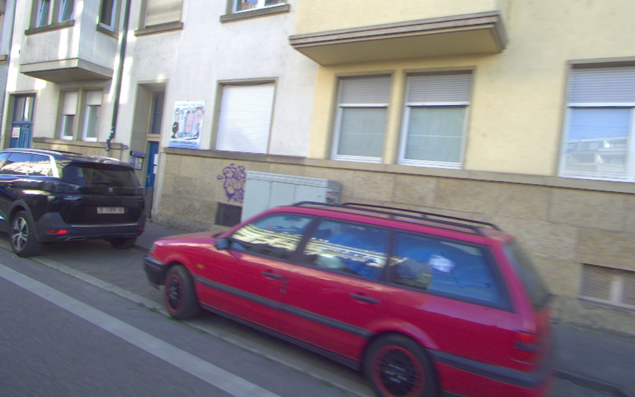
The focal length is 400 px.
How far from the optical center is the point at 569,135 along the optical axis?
19.5ft

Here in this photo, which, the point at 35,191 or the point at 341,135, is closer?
the point at 35,191

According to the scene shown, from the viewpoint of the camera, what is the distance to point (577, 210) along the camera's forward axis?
5.65 m

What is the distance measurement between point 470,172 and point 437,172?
0.53 meters

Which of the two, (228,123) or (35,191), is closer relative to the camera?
(35,191)

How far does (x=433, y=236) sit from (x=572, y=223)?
3.70 meters

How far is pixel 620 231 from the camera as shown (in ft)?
17.6

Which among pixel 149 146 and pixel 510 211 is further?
pixel 149 146

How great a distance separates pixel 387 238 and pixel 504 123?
3750 mm

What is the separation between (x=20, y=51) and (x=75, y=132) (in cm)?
313

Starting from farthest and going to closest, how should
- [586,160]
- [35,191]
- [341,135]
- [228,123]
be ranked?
1. [228,123]
2. [341,135]
3. [35,191]
4. [586,160]

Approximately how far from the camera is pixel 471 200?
6466mm

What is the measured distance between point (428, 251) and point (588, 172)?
4.20 meters

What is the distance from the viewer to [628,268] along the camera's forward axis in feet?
17.4

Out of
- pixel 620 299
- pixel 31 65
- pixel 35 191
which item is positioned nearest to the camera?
pixel 620 299

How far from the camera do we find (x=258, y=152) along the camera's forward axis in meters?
9.33

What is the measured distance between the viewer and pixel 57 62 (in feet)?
40.0

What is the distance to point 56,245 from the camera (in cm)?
755

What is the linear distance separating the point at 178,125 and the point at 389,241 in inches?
342

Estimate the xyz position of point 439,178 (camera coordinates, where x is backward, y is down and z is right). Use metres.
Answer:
(-6.78, -0.33, 2.09)

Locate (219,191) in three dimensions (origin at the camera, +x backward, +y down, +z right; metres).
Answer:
(-9.59, -0.15, -2.30)

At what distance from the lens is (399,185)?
282 inches

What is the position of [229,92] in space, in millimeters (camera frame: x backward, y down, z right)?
(-9983, -2529, -2165)
